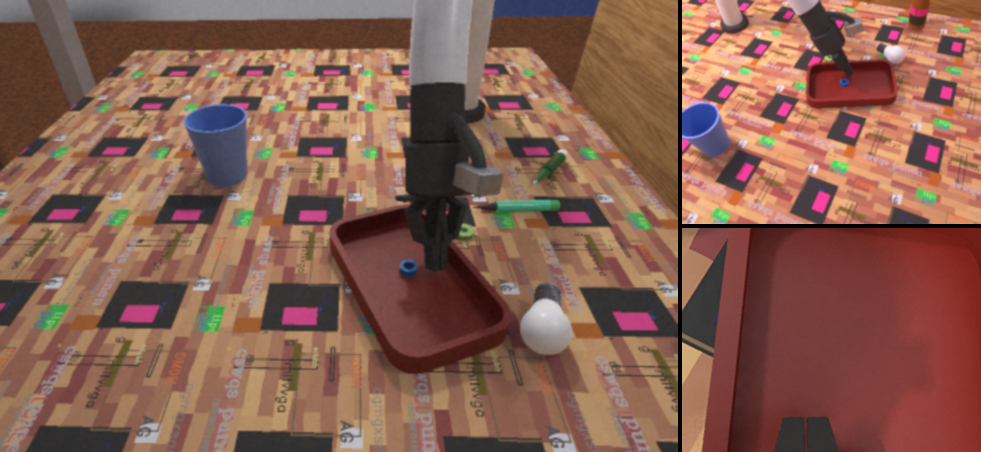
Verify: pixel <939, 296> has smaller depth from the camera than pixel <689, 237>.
no
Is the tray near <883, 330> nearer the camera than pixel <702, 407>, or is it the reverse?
Going with pixel <702, 407>.
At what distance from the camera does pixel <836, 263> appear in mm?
It's roughly 137 mm from the lens.
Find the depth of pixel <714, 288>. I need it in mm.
Maybe 122 mm.
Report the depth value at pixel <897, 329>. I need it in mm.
Around 140 mm.
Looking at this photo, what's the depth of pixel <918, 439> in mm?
132 mm from the camera.
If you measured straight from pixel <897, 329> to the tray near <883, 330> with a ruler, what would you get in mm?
Looks like 7 mm.
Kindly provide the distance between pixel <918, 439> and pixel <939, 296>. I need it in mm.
Close to 69 mm.
